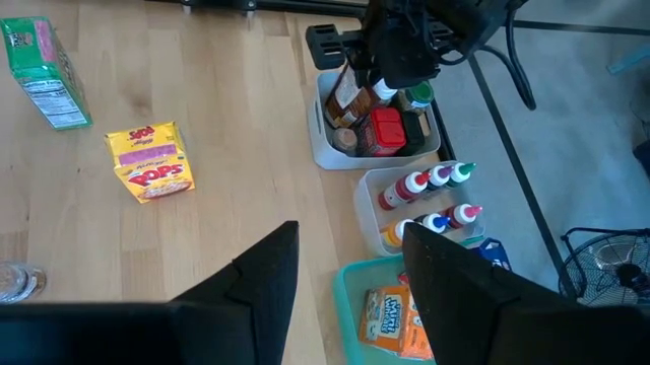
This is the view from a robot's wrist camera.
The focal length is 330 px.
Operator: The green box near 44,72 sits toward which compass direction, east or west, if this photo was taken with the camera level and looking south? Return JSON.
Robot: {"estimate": "east"}
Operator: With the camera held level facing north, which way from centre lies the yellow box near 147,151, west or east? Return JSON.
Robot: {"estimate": "west"}
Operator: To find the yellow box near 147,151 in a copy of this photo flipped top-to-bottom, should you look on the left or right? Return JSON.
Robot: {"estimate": "left"}
